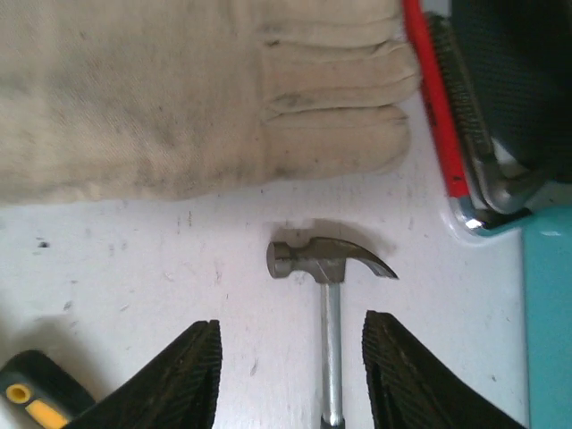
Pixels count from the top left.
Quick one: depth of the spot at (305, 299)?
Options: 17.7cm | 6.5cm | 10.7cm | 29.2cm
17.7cm

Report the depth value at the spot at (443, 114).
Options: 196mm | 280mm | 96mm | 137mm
196mm

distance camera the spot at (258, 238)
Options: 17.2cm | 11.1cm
17.2cm

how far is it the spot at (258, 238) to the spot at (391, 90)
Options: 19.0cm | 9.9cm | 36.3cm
9.9cm

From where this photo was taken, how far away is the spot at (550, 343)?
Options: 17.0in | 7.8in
7.8in

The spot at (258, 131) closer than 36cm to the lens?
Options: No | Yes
Yes

